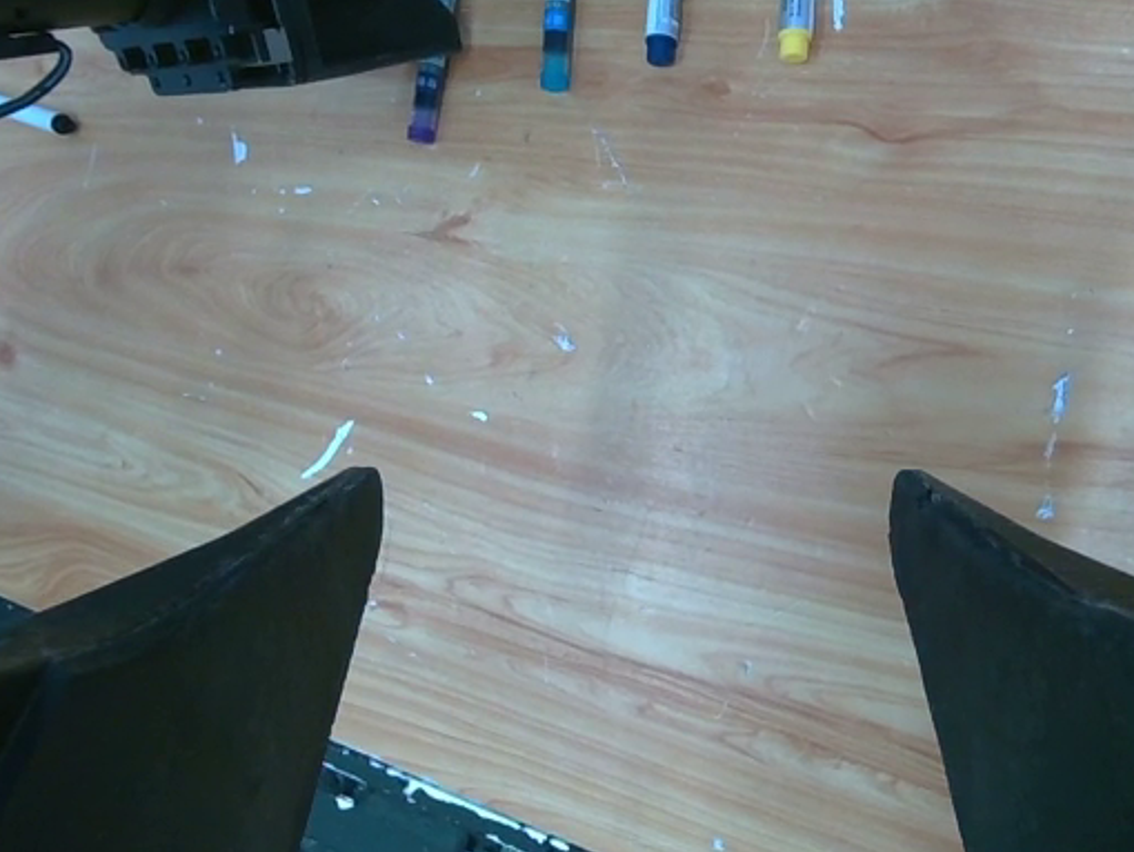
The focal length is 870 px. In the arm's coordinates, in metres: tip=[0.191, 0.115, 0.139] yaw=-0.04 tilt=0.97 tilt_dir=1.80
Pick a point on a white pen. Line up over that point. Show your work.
White pen: at (41, 119)
Spot straight below the gripper: (774, 457)
Gap right in the picture ≈ -0.347 m
Gap up in the picture ≈ 0.152 m
Picture right, in the arm's axes = (cos(yaw), sin(yaw)) = (cos(-0.04), sin(-0.04)) = (0.999, -0.040)
Picture up, in the arm's axes = (-sin(yaw), cos(yaw)) = (0.040, 0.999)
Move = gap right · picture right + gap up · picture up = -0.347 · (0.999, -0.040) + 0.152 · (0.040, 0.999) = (-0.341, 0.166) m
Goal = tip + move = (0.191, 0.115) + (-0.341, 0.166) = (-0.150, 0.281) m
Length of the move = √((-0.341)² + 0.166²) = 0.379 m
Lined up already (within 0.02 m)? 0.379 ≥ 0.02, so no
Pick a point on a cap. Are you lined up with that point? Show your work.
Cap: at (792, 36)
Spot straight below the gripper: (774, 457)
Gap right in the picture ≈ 0.010 m
Gap up in the picture ≈ 0.130 m
Picture right, in the arm's axes = (cos(yaw), sin(yaw)) = (cos(-0.04), sin(-0.04)) = (0.999, -0.040)
Picture up, in the arm's axes = (-sin(yaw), cos(yaw)) = (0.040, 0.999)
Move = gap right · picture right + gap up · picture up = 0.010 · (0.999, -0.040) + 0.130 · (0.040, 0.999) = (0.015, 0.129) m
Goal = tip + move = (0.191, 0.115) + (0.015, 0.129) = (0.206, 0.244) m
Length of the move = √(0.015² + 0.129²) = 0.130 m
Lined up (within 0.02 m)? 0.130 ≥ 0.02, so no
